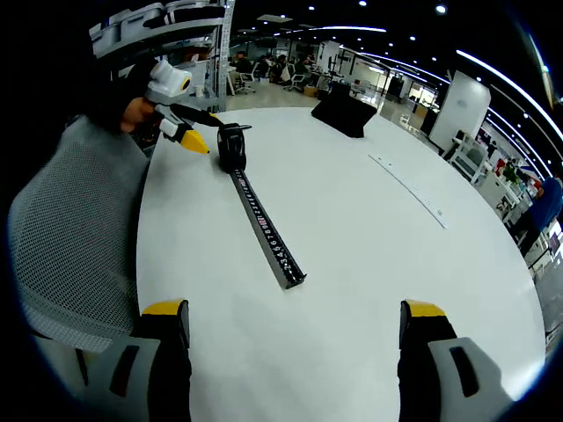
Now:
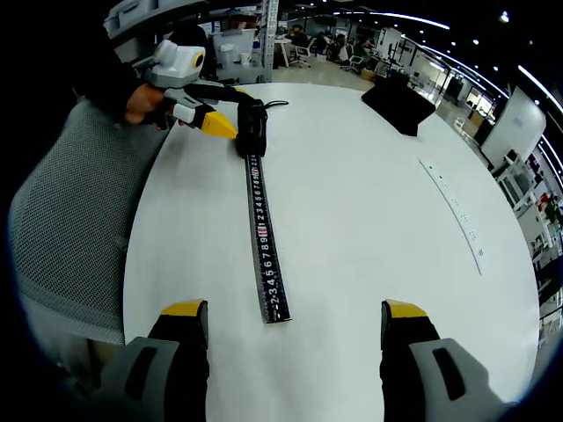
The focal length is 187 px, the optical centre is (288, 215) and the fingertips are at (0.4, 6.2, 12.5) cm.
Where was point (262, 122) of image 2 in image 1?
[242, 141]
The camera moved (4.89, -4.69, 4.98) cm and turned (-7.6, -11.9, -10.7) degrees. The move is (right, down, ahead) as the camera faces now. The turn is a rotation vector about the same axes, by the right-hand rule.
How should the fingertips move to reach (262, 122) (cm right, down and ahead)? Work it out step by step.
Match in image 1: (242, 141)
Lens distortion: small
Without the rotation = (242, 141) rotated by (7.6, 11.9, 10.7) degrees = (297, 109)
Disparity in x = 297 − 262 = 35 px
Pixels from centre = 297 − 288 = 9 px
Depth = (focal length × move right − pixels from centre × move ahead) / disparity = (187 × 4.89 − 9 × 4.98) / 35 = (914.43 − 44.82) / 35 = 869.61 / 35 = 24.8 cm
Right of the camera ≈ -3.8 cm
Down from the camera ≈ -13.7 cm
From the fingertips = (right, down, depth) − fingertips = (-3.8, -13.7, 24.8) − (0.4, 6.2, 12.5) = (-4.2, -19.9, 12.3) cm
Would closing now pinch that exact spot? no
